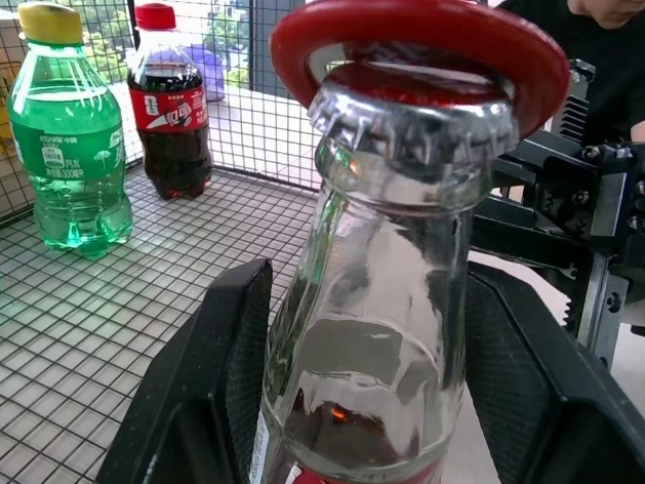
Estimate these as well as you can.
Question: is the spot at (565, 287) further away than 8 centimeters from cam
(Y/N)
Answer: Y

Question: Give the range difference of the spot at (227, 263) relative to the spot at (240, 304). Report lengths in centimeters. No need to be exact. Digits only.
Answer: 23

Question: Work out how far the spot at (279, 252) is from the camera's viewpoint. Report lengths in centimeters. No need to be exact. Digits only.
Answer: 32

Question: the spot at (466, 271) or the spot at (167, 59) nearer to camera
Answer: spot at (466, 271)

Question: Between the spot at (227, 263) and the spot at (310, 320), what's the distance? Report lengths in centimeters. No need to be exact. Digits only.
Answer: 24

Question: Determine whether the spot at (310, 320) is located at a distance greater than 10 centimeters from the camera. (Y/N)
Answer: N

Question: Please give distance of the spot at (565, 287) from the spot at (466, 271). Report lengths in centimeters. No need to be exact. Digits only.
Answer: 7

